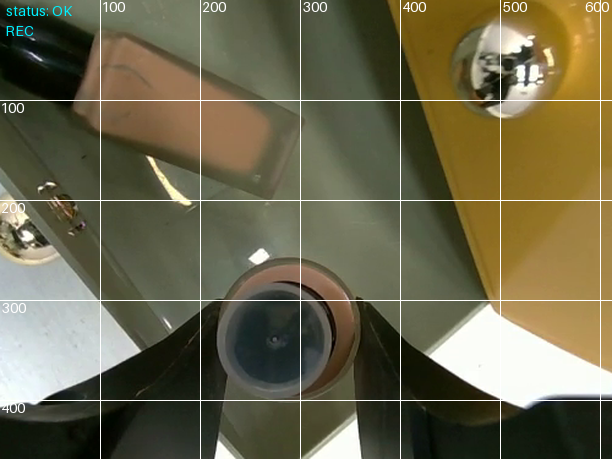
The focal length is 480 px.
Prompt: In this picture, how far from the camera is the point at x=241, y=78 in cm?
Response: 19.9 centimeters

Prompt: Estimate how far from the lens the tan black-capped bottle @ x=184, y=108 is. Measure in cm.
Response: 15.3 centimeters

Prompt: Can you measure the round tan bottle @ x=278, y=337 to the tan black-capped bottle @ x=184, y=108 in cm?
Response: 8.2 centimeters

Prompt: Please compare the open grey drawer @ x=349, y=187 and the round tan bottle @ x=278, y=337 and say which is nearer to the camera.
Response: the round tan bottle

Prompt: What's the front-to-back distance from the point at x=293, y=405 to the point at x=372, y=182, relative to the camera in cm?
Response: 4.3 centimeters

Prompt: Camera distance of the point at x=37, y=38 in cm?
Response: 13.8 centimeters

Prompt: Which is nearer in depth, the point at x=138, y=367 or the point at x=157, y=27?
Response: the point at x=138, y=367

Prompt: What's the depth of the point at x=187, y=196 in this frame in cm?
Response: 20.1 centimeters

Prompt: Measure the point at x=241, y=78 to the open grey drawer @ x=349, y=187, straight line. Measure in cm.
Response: 6.4 centimeters

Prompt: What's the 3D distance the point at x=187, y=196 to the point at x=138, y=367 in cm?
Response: 12.0 centimeters

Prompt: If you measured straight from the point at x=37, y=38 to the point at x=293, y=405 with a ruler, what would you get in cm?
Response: 14.0 centimeters

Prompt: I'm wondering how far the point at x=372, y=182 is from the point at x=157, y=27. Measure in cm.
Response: 10.7 centimeters

